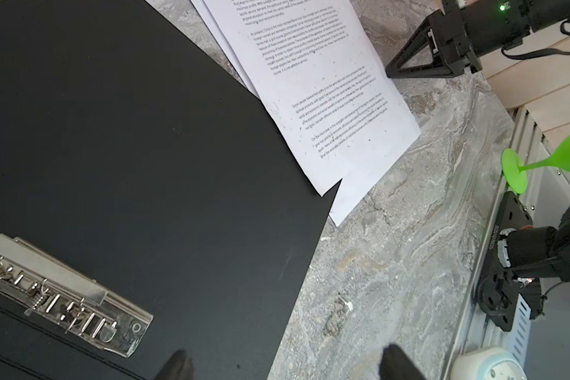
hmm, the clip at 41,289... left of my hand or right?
Left for the clip at 41,289.
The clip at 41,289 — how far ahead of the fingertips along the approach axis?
0.100 m or so.
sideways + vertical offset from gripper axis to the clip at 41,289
Shift 0.150 m left and 0.069 m down.
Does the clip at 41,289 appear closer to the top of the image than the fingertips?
Yes.
